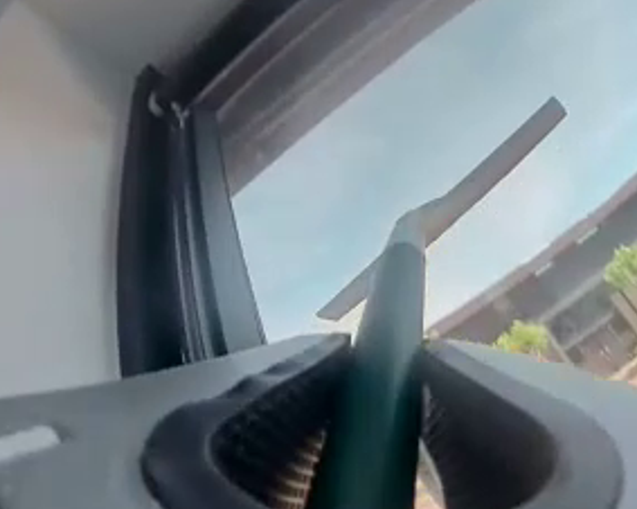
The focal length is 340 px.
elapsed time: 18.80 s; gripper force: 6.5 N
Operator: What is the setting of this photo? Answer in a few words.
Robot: Indoors, beside a window
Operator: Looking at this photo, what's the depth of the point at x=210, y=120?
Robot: 53.8 cm
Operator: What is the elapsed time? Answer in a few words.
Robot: 18.80 s
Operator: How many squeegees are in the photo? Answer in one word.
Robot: One
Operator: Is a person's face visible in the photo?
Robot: No, there is no face visible in the photo.
